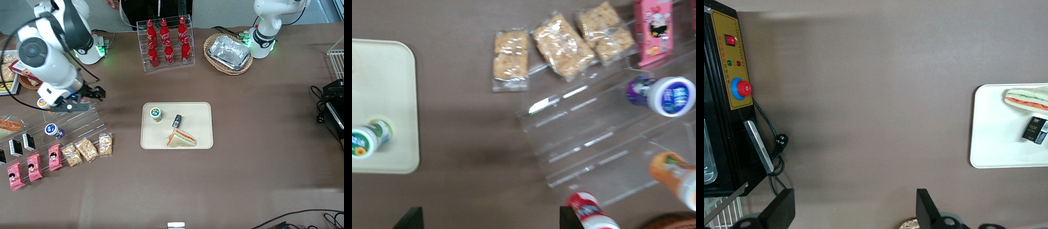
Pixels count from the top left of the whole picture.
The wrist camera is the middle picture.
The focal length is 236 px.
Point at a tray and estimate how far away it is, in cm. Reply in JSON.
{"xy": [401, 103], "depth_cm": 46.7}
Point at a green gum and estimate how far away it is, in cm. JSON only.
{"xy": [365, 140], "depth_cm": 39.7}
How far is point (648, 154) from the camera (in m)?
0.52
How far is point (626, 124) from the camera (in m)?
0.50
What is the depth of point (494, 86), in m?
0.42
